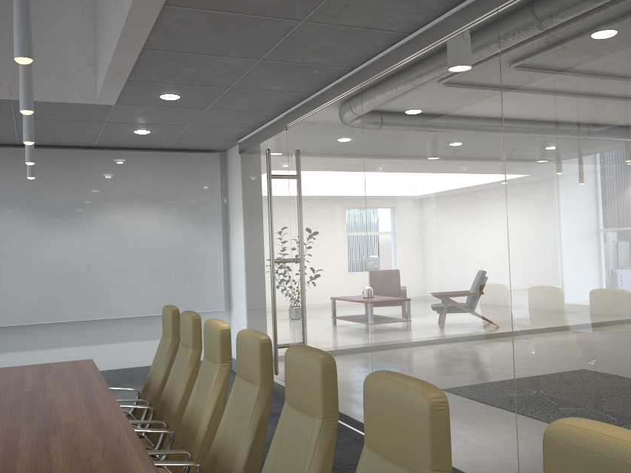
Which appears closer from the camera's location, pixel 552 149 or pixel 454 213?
pixel 552 149

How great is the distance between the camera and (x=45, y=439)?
350cm

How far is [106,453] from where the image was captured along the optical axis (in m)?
3.17

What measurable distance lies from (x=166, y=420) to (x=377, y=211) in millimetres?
2481

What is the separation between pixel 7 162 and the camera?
30.7 ft

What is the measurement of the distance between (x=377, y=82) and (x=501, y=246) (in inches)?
86.0

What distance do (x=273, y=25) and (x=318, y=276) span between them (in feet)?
9.98

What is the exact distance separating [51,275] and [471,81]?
710 centimetres

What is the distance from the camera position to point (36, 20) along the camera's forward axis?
6.77 metres

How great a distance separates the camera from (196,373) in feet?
15.8

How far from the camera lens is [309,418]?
2707 mm

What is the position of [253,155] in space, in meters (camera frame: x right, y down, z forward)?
(-0.87, -1.12, 9.25)

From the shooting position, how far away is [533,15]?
3.97m

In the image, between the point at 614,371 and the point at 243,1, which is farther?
the point at 243,1

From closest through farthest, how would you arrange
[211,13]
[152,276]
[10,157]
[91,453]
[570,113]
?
[91,453] < [570,113] < [211,13] < [10,157] < [152,276]

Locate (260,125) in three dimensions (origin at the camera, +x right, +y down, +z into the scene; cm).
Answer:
(-71, -145, 864)

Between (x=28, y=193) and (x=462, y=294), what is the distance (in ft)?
23.0

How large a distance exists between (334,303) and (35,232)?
4968 millimetres

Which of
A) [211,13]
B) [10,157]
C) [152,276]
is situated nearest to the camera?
[211,13]

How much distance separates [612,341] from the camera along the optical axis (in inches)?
137

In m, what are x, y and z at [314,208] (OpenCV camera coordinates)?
(-0.01, -0.30, 7.24)

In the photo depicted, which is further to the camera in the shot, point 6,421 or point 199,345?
point 199,345

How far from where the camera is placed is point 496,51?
4.31 meters
